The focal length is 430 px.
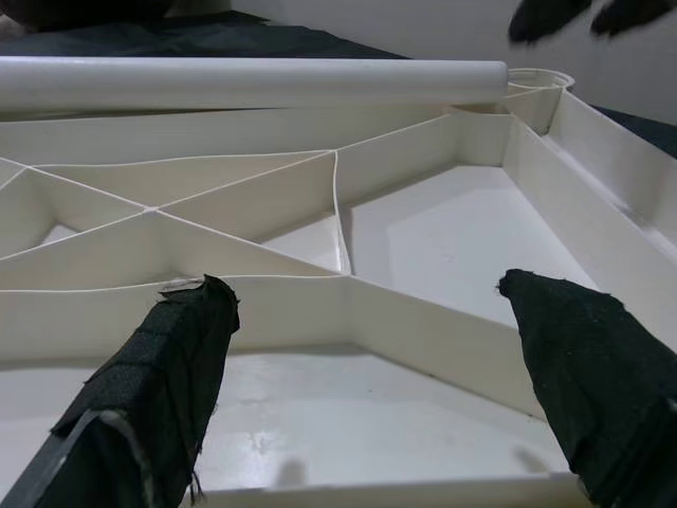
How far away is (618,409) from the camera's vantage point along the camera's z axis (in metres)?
0.06

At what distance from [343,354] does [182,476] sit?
0.370 feet

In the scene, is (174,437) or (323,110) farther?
(323,110)

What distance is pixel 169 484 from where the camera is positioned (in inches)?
2.76

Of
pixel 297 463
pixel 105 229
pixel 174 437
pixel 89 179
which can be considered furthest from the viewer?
pixel 89 179

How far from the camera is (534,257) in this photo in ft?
0.77

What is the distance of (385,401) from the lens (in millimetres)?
165

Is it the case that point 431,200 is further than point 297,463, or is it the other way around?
point 431,200

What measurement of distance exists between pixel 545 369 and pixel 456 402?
0.09 m

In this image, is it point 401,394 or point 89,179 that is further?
point 89,179

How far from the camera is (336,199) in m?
0.25

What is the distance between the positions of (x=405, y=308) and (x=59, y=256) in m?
0.15

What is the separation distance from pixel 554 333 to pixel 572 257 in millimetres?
177

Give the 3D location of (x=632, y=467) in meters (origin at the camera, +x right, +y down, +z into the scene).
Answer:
(0.043, 0.031, 0.062)

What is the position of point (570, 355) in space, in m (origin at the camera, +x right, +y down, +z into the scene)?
(0.041, 0.018, 0.076)

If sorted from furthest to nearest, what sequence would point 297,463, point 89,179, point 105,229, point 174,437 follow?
1. point 89,179
2. point 105,229
3. point 297,463
4. point 174,437

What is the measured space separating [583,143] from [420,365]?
215 millimetres

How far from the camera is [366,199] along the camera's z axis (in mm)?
283

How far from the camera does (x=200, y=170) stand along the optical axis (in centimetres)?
25.8

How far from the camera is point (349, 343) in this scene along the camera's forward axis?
0.610ft

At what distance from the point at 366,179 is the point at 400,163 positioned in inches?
1.17

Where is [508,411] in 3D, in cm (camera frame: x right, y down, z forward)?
(6.4, 5.8, 16.0)

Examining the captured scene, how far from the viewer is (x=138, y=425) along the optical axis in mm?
61
